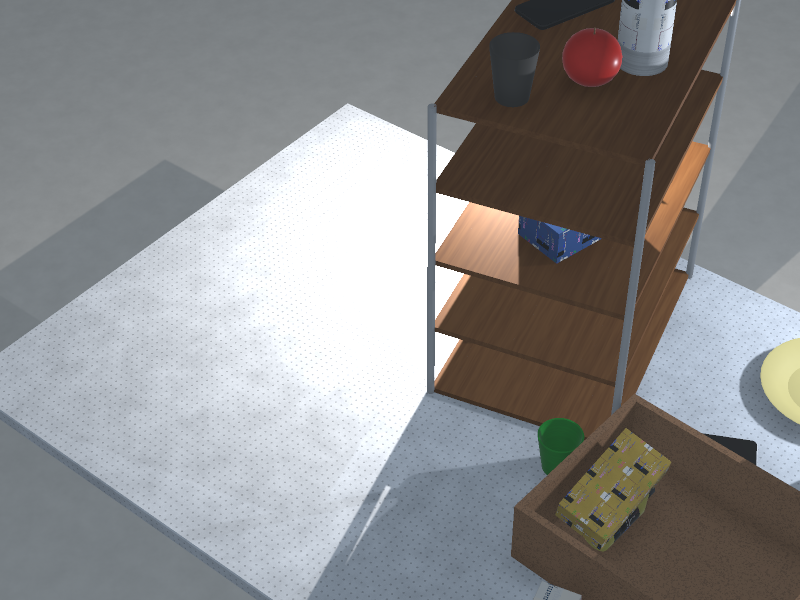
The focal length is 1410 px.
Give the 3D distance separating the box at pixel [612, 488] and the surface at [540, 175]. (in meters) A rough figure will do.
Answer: 0.5 m
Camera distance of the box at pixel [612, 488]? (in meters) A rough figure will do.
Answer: 2.1 m
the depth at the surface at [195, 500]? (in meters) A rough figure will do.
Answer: 2.2 m
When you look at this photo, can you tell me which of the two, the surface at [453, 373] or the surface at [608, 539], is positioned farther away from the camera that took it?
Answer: the surface at [453, 373]
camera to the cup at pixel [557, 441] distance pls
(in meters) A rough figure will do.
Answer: 2.3 m
